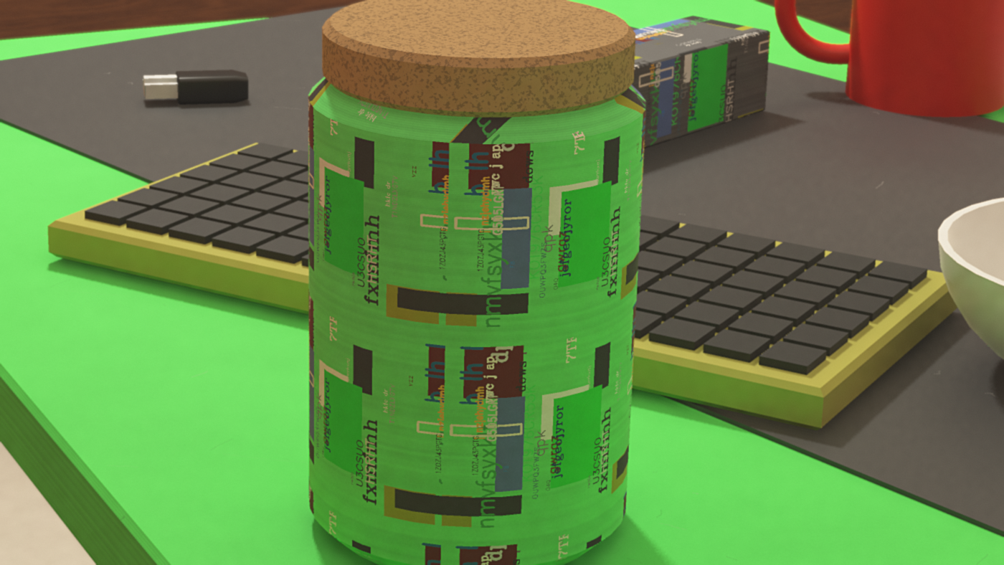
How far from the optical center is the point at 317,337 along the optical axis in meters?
0.591

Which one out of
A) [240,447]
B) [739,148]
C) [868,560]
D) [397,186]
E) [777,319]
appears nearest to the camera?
[397,186]

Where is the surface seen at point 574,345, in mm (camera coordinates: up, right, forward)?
(-16, 18, 573)

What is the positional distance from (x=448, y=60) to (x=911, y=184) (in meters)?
0.438

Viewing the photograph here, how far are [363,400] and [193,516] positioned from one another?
0.247ft

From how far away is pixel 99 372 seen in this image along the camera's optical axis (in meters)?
0.723

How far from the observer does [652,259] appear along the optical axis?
2.579 ft

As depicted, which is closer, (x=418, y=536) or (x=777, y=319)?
(x=418, y=536)

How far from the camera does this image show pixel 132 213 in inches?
32.30

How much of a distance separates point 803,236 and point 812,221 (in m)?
0.020

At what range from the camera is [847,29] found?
13.239 ft

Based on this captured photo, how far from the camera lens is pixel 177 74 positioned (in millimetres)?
1032

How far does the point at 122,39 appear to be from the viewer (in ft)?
3.798

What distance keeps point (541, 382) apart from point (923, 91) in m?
0.522

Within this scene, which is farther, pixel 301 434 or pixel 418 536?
pixel 301 434

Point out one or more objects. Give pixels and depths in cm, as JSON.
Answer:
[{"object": "jar", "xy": [472, 279], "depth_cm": 55.8}]

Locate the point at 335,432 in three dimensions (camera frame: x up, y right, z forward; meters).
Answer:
(-0.039, -0.043, 0.590)

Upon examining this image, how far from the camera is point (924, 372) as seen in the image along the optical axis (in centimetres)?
73.8
